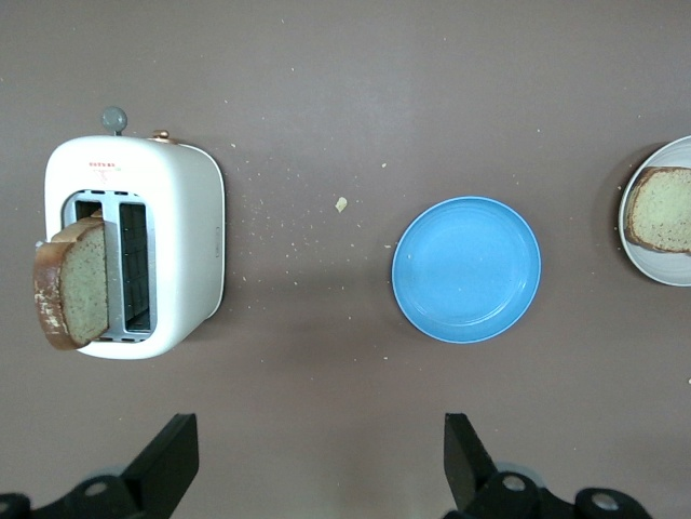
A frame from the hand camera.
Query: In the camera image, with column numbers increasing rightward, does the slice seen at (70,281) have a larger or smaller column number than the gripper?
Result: smaller
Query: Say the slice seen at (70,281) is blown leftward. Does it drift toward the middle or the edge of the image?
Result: the edge
